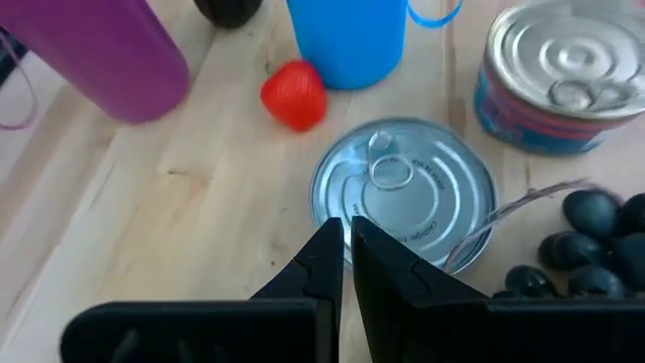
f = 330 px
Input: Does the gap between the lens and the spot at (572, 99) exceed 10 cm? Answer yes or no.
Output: Yes.
